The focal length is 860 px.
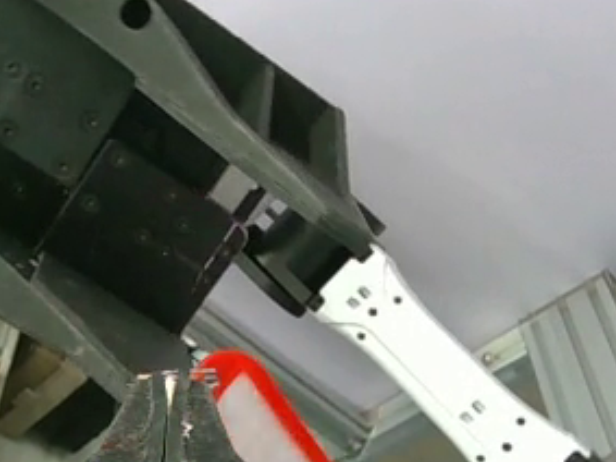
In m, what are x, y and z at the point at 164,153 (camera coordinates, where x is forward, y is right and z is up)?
(0.249, -0.042, 0.022)

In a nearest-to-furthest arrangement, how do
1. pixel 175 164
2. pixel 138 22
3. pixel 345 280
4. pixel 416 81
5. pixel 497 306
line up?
pixel 138 22 < pixel 175 164 < pixel 345 280 < pixel 416 81 < pixel 497 306

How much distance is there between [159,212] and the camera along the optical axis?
244 mm

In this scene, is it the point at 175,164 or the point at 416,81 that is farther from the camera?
the point at 416,81

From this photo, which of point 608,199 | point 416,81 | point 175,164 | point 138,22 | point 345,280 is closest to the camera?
point 138,22

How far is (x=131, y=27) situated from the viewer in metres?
0.208

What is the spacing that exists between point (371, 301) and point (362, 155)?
0.194 m

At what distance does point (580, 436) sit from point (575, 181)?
21.4 centimetres

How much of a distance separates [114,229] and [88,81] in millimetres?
42

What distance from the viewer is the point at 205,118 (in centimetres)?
19.2

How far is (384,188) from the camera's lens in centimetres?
75.7

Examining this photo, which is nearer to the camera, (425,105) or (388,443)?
(425,105)

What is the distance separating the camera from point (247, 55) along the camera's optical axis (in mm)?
235

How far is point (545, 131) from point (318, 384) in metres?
0.342

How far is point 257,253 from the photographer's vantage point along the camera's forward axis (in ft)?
1.925

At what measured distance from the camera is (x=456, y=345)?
22.04 inches

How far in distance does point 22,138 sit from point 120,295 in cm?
5.3

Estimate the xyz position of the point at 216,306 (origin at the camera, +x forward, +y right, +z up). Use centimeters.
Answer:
(82.2, -9.0, -7.3)

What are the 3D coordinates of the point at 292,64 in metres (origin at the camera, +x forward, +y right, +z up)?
(0.679, -0.014, 0.129)

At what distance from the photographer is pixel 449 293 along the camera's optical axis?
837mm

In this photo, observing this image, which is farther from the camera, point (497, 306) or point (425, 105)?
point (497, 306)

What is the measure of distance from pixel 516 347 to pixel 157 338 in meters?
0.666

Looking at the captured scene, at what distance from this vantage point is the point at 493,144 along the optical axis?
28.78 inches
